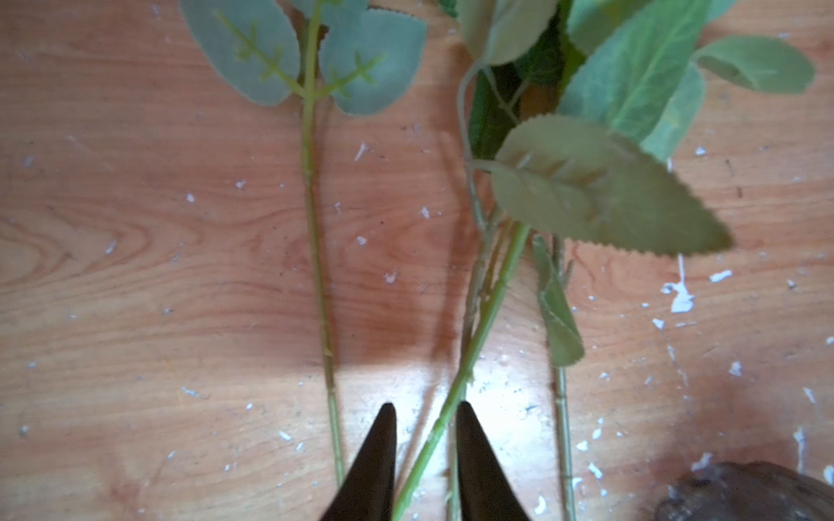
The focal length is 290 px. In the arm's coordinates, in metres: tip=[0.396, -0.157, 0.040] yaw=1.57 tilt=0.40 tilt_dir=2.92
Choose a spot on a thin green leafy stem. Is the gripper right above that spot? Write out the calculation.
Thin green leafy stem: at (273, 69)
Going straight down, the gripper lands at: (415, 375)
Offset right in the image ≈ -0.045 m
Offset up in the image ≈ 0.105 m
Image right, in the arm's axes = (cos(yaw), sin(yaw)) = (cos(1.57), sin(1.57)) = (0.001, 1.000)
Image up, in the arm's axes = (-sin(yaw), cos(yaw)) = (-1.000, 0.001)
Move = offset right × image right + offset up × image up = -0.045 × (0.001, 1.000) + 0.105 × (-1.000, 0.001) = (-0.105, -0.045) m
Target = tip + move = (0.396, -0.157) + (-0.105, -0.045) = (0.291, -0.202) m
Length of the move = √((-0.105)² + (-0.045)²) = 0.114 m
Lined up (within 0.02 m)? 0.114 ≥ 0.02, so no
